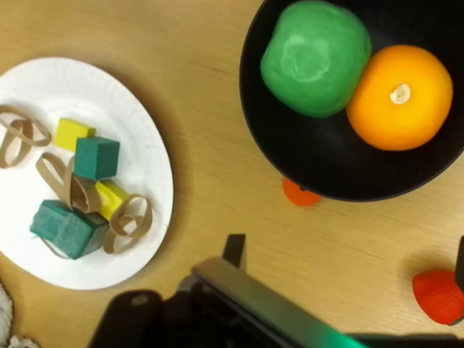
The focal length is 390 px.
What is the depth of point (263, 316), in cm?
8.8
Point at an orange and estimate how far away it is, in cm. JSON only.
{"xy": [398, 105], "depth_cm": 27.0}
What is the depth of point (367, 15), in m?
0.319
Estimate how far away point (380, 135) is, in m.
0.287
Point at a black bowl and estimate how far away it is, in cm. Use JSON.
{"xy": [314, 149], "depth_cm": 33.9}
